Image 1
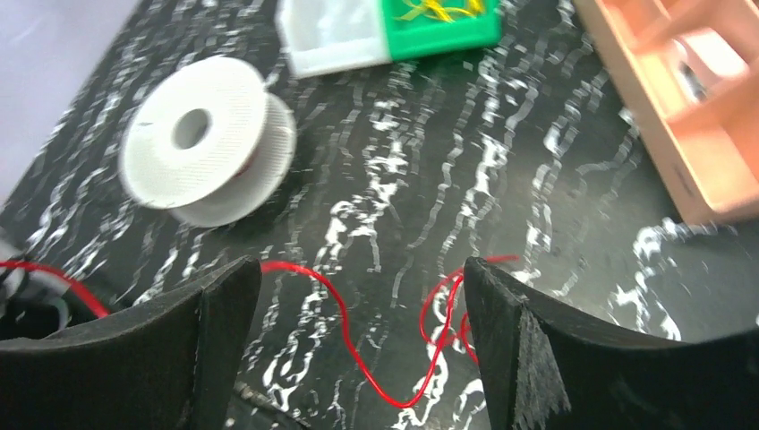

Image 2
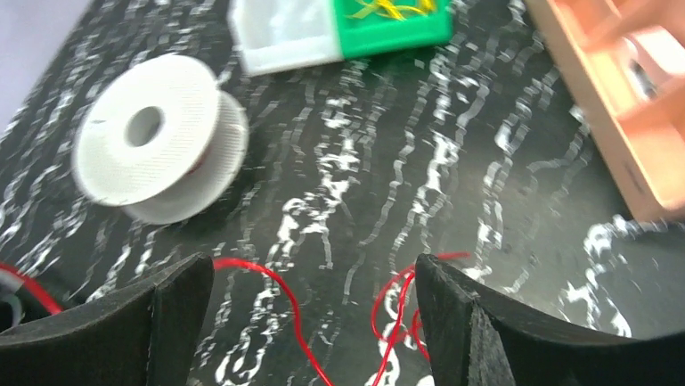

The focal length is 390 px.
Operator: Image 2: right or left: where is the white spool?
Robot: Left
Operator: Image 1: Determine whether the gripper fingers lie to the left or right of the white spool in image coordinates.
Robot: Right
